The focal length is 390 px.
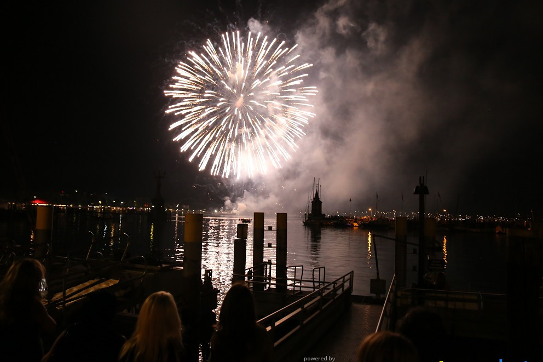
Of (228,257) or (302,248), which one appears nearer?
(228,257)

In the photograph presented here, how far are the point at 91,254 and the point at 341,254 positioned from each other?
124 feet

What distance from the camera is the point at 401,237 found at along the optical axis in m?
21.5

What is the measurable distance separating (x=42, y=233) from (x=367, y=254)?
180ft

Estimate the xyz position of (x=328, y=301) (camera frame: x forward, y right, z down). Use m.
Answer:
(13.58, 1.99, 4.24)

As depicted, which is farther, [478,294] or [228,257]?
[228,257]

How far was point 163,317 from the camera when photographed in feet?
10.9

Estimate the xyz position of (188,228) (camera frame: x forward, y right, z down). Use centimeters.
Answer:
(1640, -353, 202)

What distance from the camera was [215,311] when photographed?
66.6 feet

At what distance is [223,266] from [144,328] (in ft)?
124

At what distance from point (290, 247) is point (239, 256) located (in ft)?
186

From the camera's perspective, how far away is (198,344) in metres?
12.3

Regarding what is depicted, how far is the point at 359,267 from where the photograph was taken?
48027 millimetres

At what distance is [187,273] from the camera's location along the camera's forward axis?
16.2m

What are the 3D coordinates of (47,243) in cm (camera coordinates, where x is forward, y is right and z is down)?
(1590, -928, 261)

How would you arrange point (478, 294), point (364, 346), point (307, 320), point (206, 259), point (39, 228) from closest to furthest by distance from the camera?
point (364, 346), point (307, 320), point (478, 294), point (39, 228), point (206, 259)

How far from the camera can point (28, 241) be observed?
195 ft

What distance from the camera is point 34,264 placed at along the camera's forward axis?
4.06 m

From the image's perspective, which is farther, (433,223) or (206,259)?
(206,259)

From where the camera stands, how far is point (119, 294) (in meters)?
14.8

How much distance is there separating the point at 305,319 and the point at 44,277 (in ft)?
22.6

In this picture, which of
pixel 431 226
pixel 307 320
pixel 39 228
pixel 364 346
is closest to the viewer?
pixel 364 346

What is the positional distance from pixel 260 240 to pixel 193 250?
7251 millimetres
